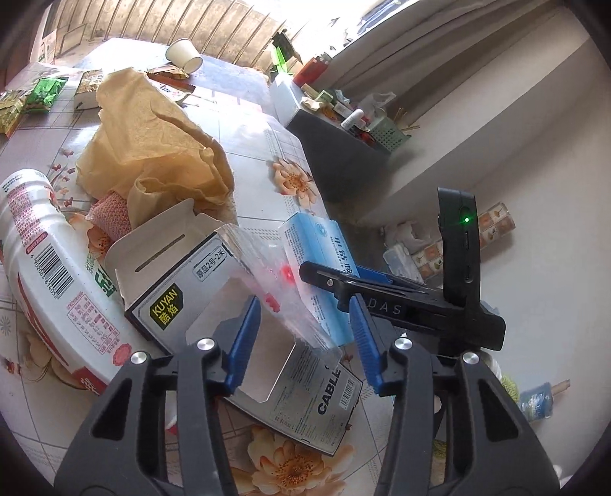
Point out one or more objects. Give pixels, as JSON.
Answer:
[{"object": "clear plastic wrapper", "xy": [283, 290]}, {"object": "white bottle", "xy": [57, 279]}, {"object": "grey cable box", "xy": [228, 313]}]

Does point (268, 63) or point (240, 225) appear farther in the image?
point (268, 63)

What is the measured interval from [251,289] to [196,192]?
77mm

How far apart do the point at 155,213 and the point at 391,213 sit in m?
1.377

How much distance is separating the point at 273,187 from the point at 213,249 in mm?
167

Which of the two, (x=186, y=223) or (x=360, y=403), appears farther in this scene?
(x=360, y=403)

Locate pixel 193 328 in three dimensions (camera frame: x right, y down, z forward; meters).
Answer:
(-0.057, 0.043, 0.103)

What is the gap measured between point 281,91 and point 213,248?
35.08 inches

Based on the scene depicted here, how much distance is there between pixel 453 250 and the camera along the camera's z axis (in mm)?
133

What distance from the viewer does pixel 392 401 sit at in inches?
8.87

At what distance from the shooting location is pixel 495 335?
0.349 ft

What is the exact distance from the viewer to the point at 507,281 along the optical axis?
3.534 feet

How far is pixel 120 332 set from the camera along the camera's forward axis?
7.8 cm

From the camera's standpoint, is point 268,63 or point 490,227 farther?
point 268,63

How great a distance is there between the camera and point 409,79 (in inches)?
34.13

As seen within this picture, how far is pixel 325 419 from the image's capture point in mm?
139

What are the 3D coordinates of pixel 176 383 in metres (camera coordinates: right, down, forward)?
(-0.046, 0.049, 0.062)

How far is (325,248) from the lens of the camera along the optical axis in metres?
0.221
